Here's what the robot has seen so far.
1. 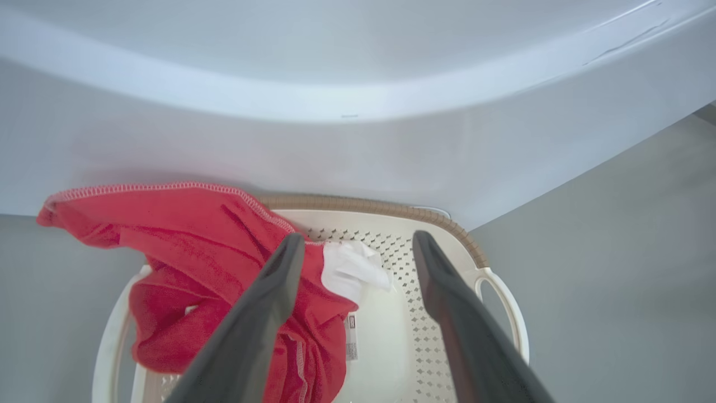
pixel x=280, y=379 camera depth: 10 inches
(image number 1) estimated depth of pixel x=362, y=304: 14 inches
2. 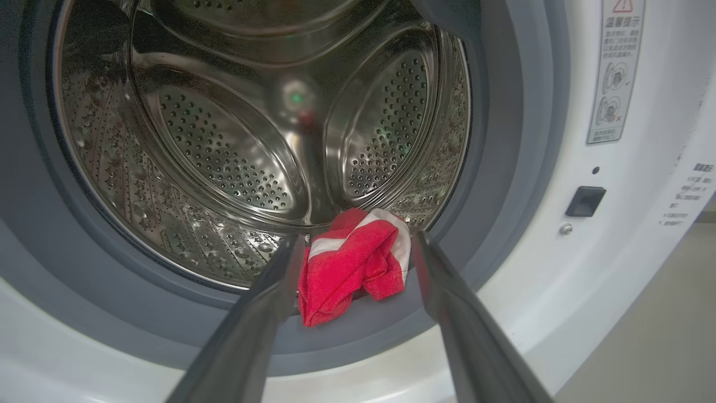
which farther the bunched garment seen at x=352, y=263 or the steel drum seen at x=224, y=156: the steel drum
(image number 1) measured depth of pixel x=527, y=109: 6 inches
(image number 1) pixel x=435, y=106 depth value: 6 inches
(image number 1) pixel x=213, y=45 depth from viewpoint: 5 inches
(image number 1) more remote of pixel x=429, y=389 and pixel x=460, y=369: pixel x=429, y=389
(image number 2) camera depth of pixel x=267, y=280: 3 inches
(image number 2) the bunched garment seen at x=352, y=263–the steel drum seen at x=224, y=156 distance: 15 inches
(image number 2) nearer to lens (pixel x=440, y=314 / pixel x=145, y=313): pixel x=440, y=314
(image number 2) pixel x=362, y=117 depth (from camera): 19 inches
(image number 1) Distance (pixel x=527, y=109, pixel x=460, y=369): 6 inches
